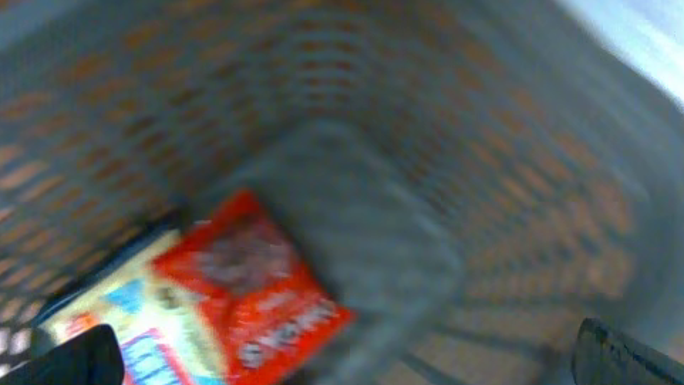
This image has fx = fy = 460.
Of the two, the point at <624, 213> and the point at <299, 78>, which is closest to the camera?
=> point at <624, 213>
Is it the case that the point at <398, 182> lies farther from the camera than the point at <615, 138>? Yes or no?
=> yes
The point at <299, 78> to the point at <624, 213>, how far? [inches] Leave out the unit.
=> 11.0
ok so the point at <559, 132> and the point at <299, 230>, which one is further away from the camera in this shot
=> point at <299, 230>
Give me the range from the camera to the point at <26, 323>. [inches] Leave out the unit.
=> 15.6
How far is it from the point at <615, 138> over to the point at <299, 230>? [inches] Leave out the unit.
=> 12.0
How far do you reckon the point at <26, 323> is from the point at <559, 132>? [inches] Leave out the unit.
=> 17.3
